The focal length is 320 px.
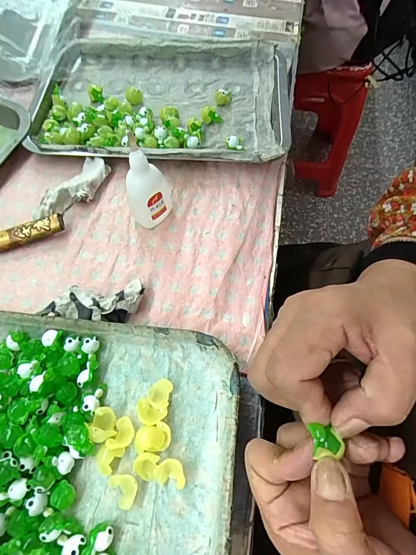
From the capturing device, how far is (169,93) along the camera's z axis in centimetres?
42.6

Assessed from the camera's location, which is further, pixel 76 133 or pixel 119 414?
pixel 76 133

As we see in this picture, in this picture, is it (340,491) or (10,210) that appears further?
(10,210)

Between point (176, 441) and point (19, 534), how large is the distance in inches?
4.57

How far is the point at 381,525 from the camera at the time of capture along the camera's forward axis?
0.673 feet

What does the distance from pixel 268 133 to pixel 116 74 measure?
0.23 m

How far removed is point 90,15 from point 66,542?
0.66 metres

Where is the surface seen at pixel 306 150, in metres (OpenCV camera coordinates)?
(0.410, -0.529, 1.350)

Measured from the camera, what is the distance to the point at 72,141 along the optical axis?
0.38 metres

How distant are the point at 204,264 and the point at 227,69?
292mm

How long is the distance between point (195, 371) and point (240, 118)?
0.32 m

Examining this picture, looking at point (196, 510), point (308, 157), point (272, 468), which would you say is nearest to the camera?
point (272, 468)

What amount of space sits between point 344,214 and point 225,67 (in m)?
0.91

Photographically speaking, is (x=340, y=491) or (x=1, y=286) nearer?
(x=340, y=491)

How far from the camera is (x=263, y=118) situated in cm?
40.5

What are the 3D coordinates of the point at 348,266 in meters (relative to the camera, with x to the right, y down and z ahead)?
(0.166, -0.013, 0.384)

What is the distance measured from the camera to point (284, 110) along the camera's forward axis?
39.0 cm

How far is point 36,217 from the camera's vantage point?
0.34 m

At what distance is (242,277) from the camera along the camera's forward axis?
0.33m

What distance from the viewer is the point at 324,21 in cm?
69.6

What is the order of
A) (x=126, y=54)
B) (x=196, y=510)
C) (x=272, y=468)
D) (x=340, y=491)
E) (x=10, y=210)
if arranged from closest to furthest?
(x=340, y=491), (x=272, y=468), (x=196, y=510), (x=10, y=210), (x=126, y=54)

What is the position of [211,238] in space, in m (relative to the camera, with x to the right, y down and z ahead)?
(0.004, -0.041, 0.338)

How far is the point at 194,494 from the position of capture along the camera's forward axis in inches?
9.25
